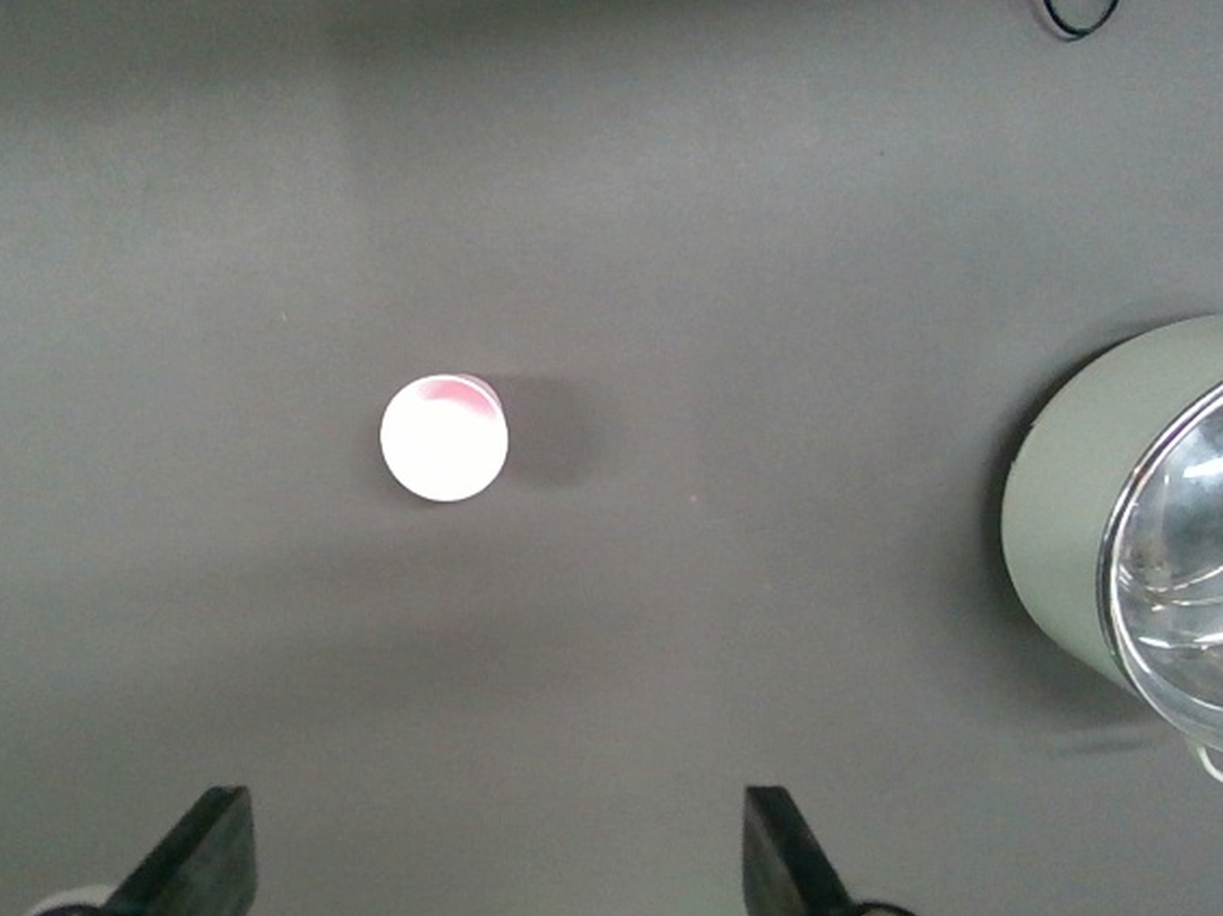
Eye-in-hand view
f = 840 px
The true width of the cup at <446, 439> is 77 mm.
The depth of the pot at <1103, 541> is 470 mm.
